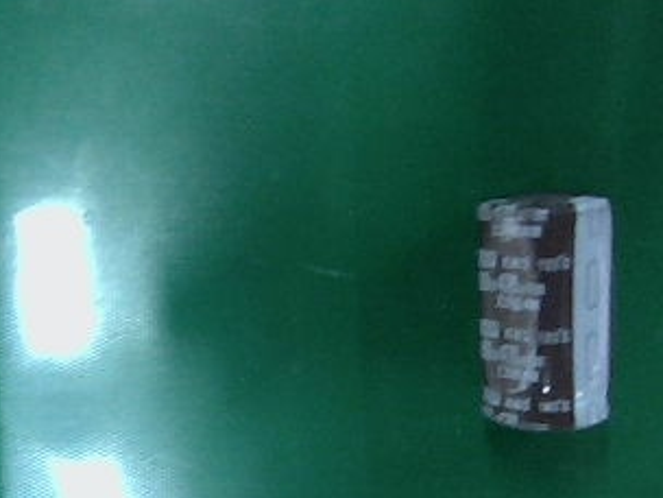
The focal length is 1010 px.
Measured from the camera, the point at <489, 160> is twenty-five centimetres away.
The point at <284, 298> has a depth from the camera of twenty-five centimetres.
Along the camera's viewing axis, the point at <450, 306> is twenty-six centimetres out.
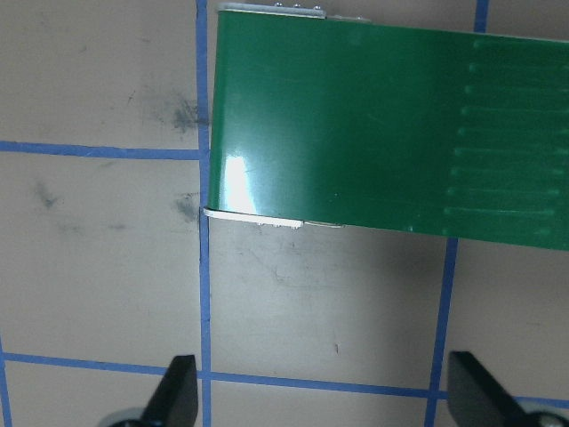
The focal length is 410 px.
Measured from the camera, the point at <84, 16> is thirty-eight centimetres away.
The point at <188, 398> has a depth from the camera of thirteen centimetres.
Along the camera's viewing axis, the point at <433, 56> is thirty centimetres out.
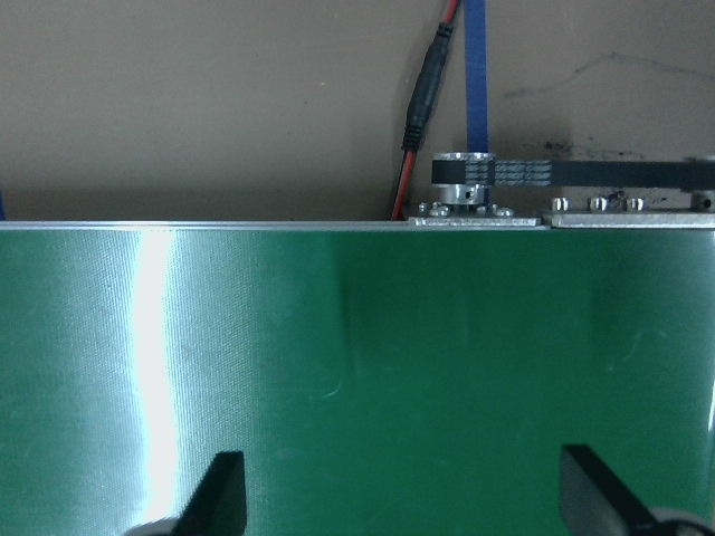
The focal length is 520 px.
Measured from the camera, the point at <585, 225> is nineteen centimetres away.
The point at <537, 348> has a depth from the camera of nineteen centimetres.
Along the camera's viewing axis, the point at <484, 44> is twenty-four centimetres out.
